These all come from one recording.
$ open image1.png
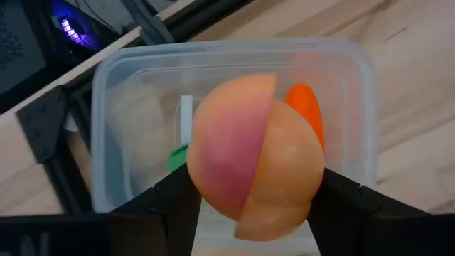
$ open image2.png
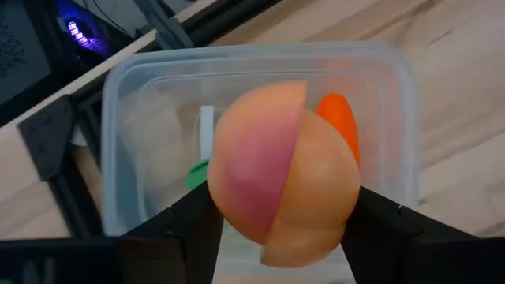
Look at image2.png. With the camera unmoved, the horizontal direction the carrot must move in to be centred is left.
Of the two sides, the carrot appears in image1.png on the right.
